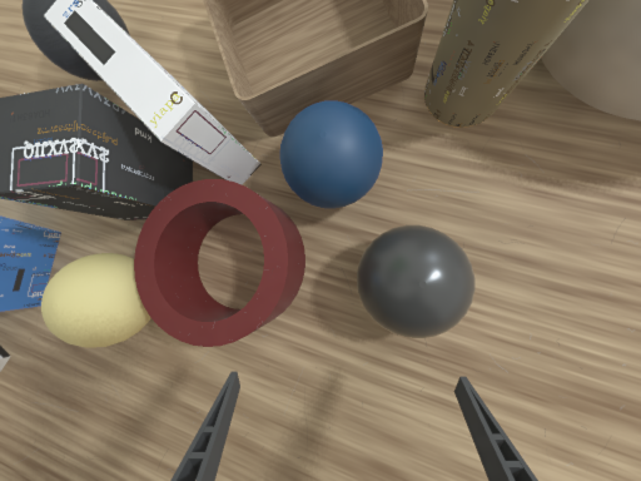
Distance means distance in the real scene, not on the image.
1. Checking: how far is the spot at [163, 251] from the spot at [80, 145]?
7.5 cm
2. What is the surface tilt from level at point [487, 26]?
90°
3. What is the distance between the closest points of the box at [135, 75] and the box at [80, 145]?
0.8 cm
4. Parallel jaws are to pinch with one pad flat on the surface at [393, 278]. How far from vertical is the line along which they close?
24°
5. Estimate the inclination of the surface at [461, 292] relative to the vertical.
51°
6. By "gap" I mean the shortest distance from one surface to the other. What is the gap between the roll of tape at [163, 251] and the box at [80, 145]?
0.5 cm
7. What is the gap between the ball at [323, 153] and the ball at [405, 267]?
2.7 cm
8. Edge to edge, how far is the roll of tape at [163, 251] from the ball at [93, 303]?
0.7 cm
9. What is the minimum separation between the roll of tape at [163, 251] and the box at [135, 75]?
0.7 cm
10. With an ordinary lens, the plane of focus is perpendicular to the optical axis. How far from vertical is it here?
79°
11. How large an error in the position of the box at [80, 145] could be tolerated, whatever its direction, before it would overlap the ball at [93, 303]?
3.0 cm
